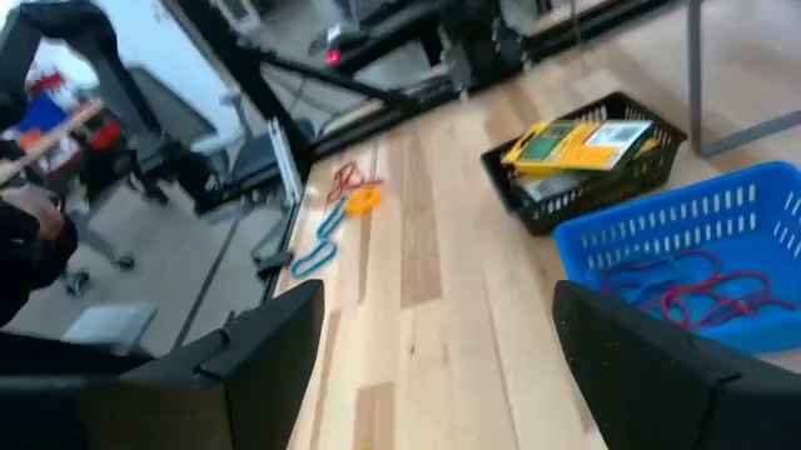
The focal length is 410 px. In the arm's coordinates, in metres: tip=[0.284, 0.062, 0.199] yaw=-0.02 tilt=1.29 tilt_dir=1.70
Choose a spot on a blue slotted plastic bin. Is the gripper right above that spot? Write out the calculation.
Blue slotted plastic bin: at (730, 216)
Where the gripper would land: below the picture
Offset right in the picture ≈ 0.162 m
Offset up in the picture ≈ 0.159 m
Picture right, in the arm's axes = (cos(yaw), sin(yaw)) = (cos(-0.02), sin(-0.02)) = (1.000, -0.020)
Picture up, in the arm's axes = (-sin(yaw), cos(yaw)) = (0.020, 1.000)
Move = offset right · picture right + offset up · picture up = 0.162 · (1.000, -0.020) + 0.159 · (0.020, 1.000) = (0.165, 0.156) m
Goal = tip + move = (0.284, 0.062) + (0.165, 0.156) = (0.449, 0.218) m
Length of the move = √(0.165² + 0.156²) = 0.227 m
Lined up (within 0.02 m)? 0.227 ≥ 0.02, so no
